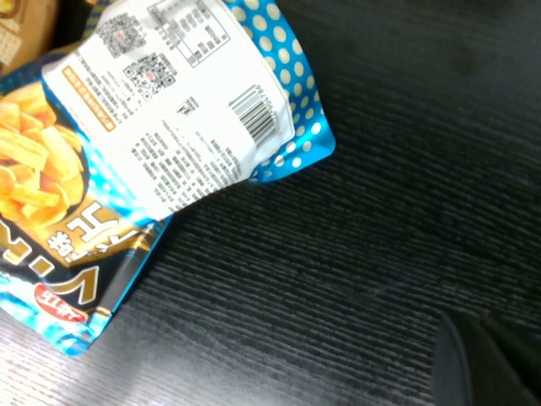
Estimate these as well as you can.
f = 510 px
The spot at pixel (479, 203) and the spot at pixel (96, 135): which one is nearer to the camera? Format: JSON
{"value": "spot at pixel (96, 135)"}

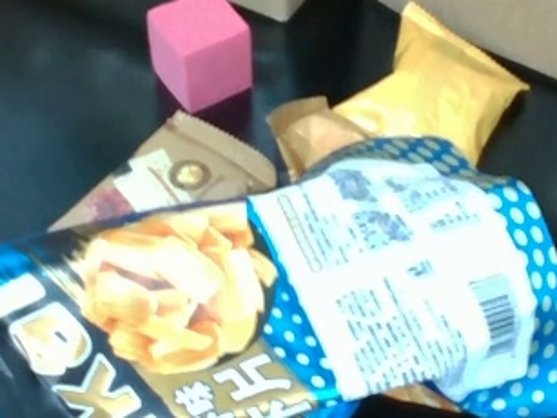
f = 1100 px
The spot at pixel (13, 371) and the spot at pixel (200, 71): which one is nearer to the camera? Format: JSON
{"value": "spot at pixel (13, 371)"}

